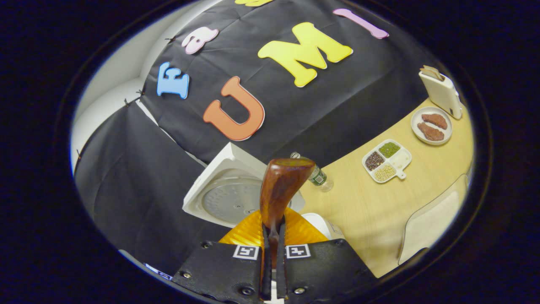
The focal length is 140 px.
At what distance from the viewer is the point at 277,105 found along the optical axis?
22.67 inches

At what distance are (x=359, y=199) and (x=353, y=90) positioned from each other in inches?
19.53

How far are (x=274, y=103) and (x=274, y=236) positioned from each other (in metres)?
0.59

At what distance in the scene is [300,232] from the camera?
0.09 m

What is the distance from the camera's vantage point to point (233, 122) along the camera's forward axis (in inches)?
25.29

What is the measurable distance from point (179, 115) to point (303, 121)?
0.67 meters

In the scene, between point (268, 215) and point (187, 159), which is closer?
point (268, 215)

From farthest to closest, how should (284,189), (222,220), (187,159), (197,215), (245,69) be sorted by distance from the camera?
(187,159), (245,69), (222,220), (197,215), (284,189)

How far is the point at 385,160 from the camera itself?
0.34 m

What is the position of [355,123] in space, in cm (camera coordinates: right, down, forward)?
(38.6, -16.0, 51.9)

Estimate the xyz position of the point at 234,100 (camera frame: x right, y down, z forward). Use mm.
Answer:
(-177, -294, 586)

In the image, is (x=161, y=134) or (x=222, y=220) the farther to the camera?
(x=161, y=134)

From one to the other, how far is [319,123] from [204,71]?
25.77 inches

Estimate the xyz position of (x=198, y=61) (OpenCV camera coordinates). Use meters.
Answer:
(-0.390, -0.564, 0.474)

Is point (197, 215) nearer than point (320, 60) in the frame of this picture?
Yes

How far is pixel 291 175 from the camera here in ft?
0.26

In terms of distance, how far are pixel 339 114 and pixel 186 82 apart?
809 millimetres

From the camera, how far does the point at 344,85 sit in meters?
0.44

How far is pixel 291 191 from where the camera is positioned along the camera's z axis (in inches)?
3.36

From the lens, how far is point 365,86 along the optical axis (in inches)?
16.07

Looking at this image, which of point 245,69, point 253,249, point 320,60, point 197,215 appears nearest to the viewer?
point 253,249

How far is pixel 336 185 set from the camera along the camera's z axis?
0.48 meters

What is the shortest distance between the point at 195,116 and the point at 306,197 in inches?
29.04
